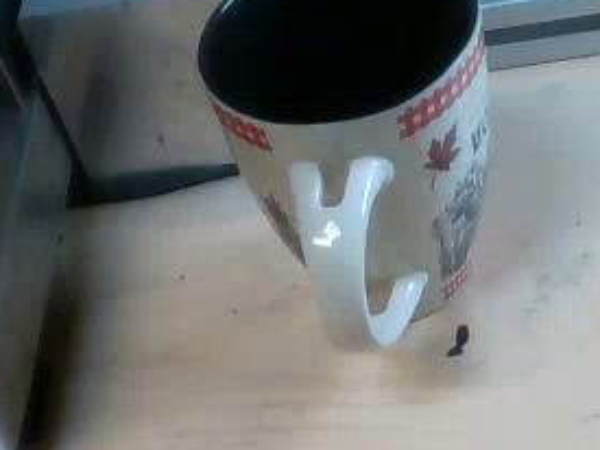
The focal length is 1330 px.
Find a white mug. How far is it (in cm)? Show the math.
Position in the image: (341, 60)
Endpoints: (251, 189), (487, 88)
Span in pixels = √((487 - 251)² + (189 - 88)²) = 257 px
Real span ≈ 7.3 cm
Distance from the camera = focal length × real span / span in pixels = 1330 × 7.3 / 257 = 37.8 cm
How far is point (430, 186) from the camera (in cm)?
37.8
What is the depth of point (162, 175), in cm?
49.4
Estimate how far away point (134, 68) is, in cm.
45.6
